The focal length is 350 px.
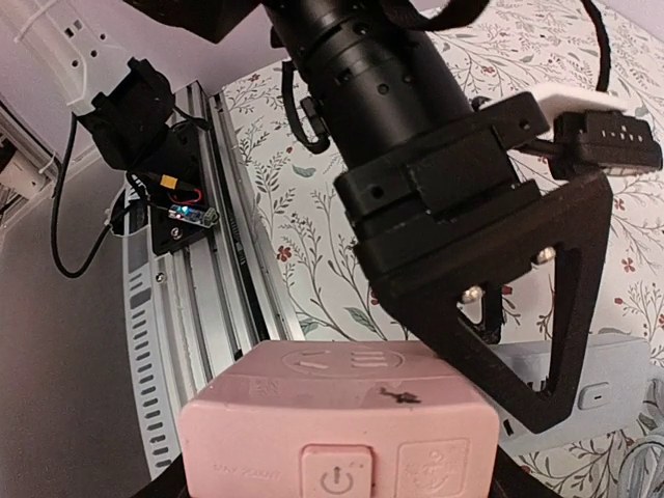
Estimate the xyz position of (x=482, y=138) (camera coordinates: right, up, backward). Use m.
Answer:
(0.039, 0.029, -0.084)

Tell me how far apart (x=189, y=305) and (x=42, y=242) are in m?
0.336

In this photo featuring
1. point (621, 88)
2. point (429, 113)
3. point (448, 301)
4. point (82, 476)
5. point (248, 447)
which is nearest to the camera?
point (248, 447)

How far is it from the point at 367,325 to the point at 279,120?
0.859ft

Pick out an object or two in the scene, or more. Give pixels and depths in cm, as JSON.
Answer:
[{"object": "pink socket cube", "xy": [337, 416], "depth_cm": 5.4}]

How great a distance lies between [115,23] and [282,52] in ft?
0.849

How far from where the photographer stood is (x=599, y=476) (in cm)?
16.0

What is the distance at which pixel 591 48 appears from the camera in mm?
358

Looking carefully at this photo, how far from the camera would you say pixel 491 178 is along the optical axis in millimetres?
85

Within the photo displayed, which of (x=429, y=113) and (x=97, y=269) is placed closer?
(x=429, y=113)

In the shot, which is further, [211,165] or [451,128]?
[211,165]

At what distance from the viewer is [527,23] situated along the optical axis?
40.9 cm

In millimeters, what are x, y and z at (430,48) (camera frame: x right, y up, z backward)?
(36, 74, -114)

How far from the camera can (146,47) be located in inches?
16.38

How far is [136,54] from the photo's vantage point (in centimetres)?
41.9

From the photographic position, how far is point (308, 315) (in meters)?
0.270

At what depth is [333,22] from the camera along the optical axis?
110 mm

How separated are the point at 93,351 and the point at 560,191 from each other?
394 mm
